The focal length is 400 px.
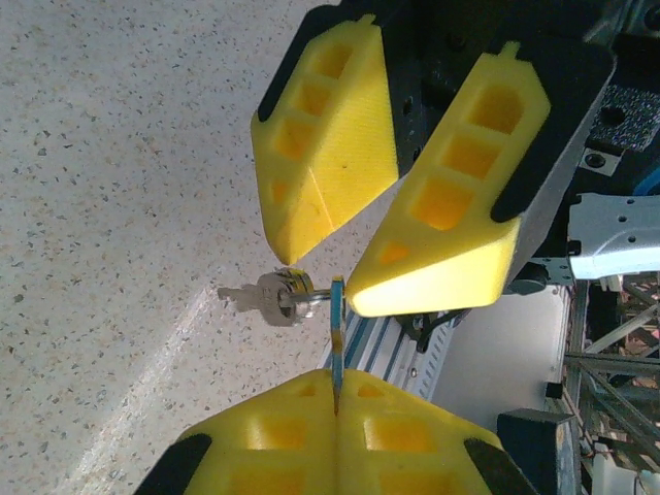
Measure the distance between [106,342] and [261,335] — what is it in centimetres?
10.2

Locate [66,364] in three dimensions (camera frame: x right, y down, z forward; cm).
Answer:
(-13.0, 5.8, 19.6)

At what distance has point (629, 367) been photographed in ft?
11.272

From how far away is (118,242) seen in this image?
8.58 inches

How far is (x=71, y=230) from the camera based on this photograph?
202 mm

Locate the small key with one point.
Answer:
(239, 297)

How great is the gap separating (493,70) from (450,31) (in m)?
0.034

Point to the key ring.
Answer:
(292, 299)

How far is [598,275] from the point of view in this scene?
1.090 feet

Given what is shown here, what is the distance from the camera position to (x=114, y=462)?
20.9cm

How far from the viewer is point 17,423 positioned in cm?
18.1

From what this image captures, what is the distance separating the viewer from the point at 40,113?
0.196 meters

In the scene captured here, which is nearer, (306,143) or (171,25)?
(306,143)

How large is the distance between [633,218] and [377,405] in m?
0.341

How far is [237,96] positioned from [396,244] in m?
0.238

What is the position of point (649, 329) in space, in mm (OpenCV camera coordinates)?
(2947, 762, 3664)

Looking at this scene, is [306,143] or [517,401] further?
[517,401]

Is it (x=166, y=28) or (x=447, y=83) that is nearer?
(x=447, y=83)

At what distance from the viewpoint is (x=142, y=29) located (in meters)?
0.237
